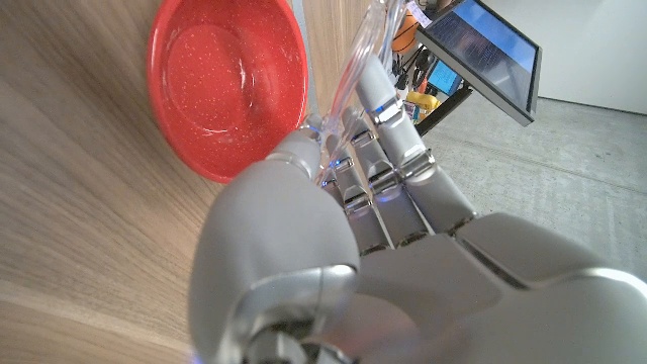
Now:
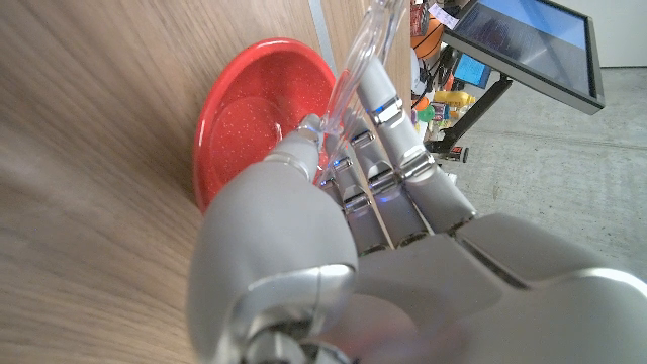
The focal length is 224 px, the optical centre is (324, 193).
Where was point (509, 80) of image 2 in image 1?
[470, 89]
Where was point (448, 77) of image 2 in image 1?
[422, 80]
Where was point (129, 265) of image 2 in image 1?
[73, 155]
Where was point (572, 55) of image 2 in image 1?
[520, 75]
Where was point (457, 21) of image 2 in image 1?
[430, 22]
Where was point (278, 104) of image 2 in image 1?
[243, 43]
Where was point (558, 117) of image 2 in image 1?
[509, 135]
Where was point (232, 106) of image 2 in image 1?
[195, 29]
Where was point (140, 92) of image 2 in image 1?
out of view
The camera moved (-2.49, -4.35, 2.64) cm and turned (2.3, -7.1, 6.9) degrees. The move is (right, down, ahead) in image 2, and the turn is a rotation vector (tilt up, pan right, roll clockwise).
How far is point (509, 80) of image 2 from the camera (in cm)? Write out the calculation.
In image 1: (470, 89)
Lens distortion: small, but non-square pixels can throw off triangulation
Depth ≈ 76.4 cm
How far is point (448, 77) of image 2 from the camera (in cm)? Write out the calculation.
In image 1: (422, 80)
Lens distortion: small, but non-square pixels can throw off triangulation
Depth ≈ 127.7 cm
